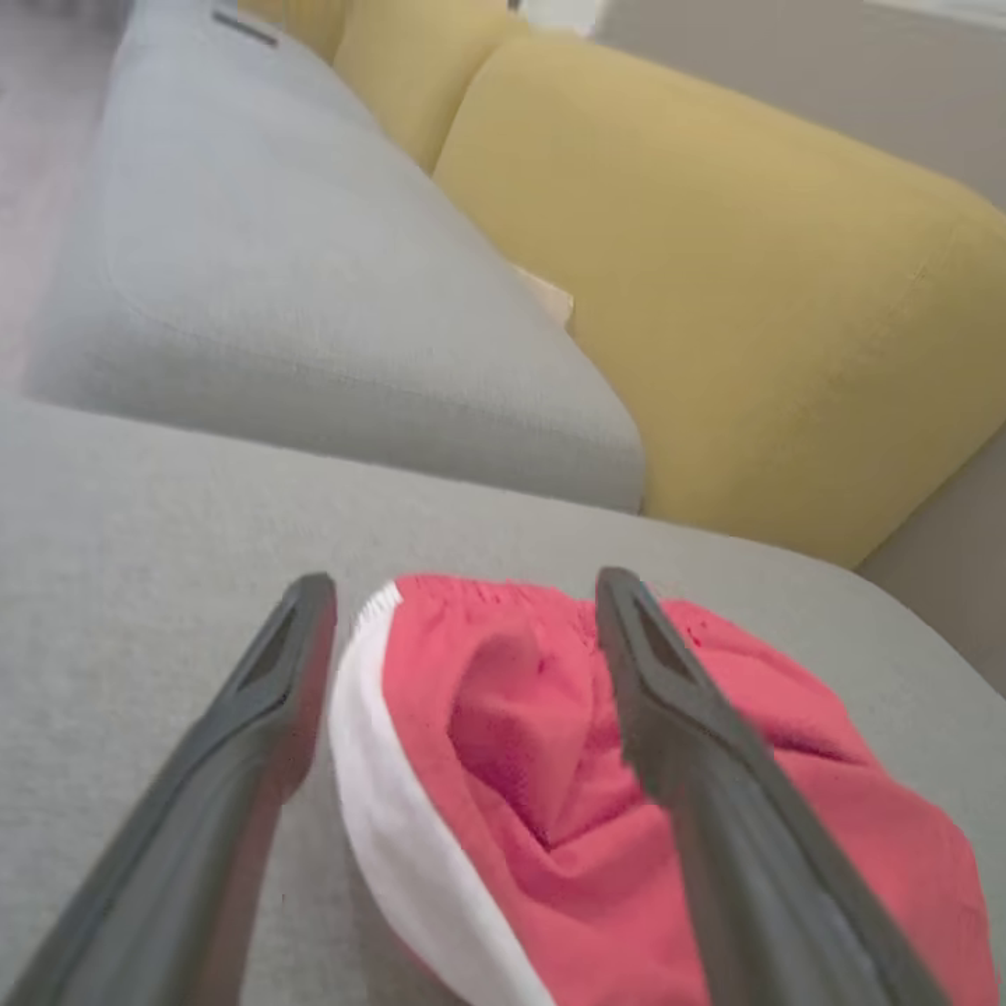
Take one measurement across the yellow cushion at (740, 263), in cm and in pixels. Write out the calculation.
Actual size ≈ 45.4 cm
Edges: (645, 496), (799, 121)
Size in pixels = √((799 - 645)² + (496 - 121)²) = 405 px
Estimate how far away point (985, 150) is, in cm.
80.8
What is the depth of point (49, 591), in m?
0.209
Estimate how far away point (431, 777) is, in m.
0.138
